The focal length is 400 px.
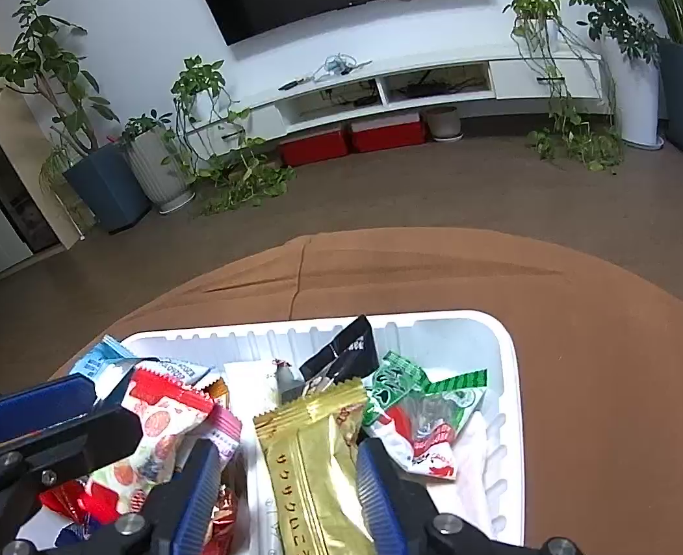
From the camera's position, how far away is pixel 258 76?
1750mm

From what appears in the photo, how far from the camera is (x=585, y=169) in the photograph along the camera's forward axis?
3.947 feet

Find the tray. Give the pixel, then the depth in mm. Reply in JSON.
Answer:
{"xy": [500, 346], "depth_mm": 167}

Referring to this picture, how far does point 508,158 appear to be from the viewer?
1393 millimetres

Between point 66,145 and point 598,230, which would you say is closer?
point 598,230

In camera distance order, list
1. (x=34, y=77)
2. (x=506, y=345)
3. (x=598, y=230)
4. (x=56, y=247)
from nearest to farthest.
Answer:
(x=506, y=345) < (x=598, y=230) < (x=34, y=77) < (x=56, y=247)

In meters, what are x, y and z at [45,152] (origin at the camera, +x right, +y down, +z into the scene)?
(-1.848, -0.920, 1.960)

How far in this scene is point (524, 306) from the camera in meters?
0.223

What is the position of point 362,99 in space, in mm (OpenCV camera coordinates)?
(115, -819, 1694)

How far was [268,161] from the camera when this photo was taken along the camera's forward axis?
6.073 ft

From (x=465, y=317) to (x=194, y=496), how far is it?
142 mm

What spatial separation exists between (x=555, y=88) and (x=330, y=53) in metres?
0.995

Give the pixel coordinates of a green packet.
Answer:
(422,411)

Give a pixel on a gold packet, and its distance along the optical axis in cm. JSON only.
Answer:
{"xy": [318, 496], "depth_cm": 10.8}

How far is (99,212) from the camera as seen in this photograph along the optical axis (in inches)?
76.53

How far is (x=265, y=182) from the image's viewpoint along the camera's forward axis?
1.812 meters

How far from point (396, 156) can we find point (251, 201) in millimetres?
659

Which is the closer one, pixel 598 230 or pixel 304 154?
pixel 598 230

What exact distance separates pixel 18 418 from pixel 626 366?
0.984 feet

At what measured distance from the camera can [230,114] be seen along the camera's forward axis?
1.639 m
